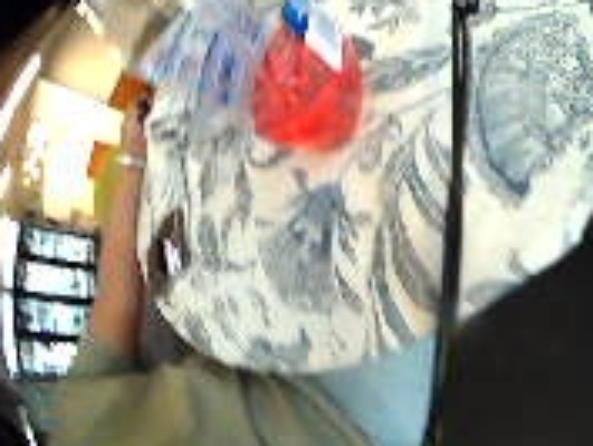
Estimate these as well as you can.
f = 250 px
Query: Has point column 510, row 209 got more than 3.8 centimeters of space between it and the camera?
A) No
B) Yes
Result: B) Yes
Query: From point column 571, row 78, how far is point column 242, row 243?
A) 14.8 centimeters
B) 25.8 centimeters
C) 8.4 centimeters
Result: B) 25.8 centimeters
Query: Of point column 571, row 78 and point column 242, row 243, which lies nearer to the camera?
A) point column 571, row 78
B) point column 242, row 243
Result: A) point column 571, row 78
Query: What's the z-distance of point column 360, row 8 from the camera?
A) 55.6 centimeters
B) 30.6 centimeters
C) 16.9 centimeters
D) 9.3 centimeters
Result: C) 16.9 centimeters
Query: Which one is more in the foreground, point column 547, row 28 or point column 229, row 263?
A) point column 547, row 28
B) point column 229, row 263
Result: A) point column 547, row 28
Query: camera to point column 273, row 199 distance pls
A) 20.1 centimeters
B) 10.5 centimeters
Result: A) 20.1 centimeters
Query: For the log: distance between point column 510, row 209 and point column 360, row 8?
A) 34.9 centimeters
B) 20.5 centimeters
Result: B) 20.5 centimeters
